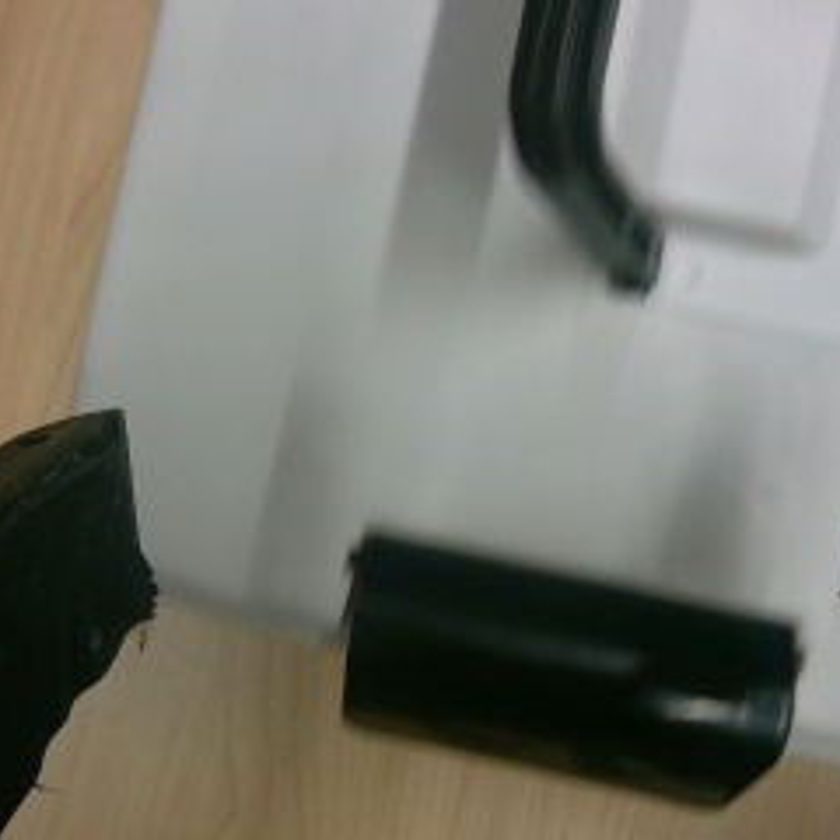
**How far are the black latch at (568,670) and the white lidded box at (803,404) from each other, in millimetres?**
~56 millimetres

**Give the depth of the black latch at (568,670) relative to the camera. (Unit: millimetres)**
~114 millimetres

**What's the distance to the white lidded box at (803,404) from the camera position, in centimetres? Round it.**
~12 centimetres

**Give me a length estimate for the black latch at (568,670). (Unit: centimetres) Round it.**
~7 centimetres

